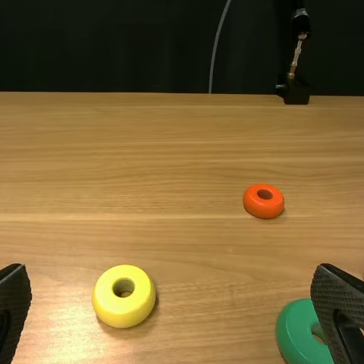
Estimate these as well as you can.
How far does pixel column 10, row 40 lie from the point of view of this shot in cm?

59.4cm

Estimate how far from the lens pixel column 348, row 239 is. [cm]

30.7cm

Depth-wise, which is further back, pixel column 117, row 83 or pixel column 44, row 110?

pixel column 117, row 83

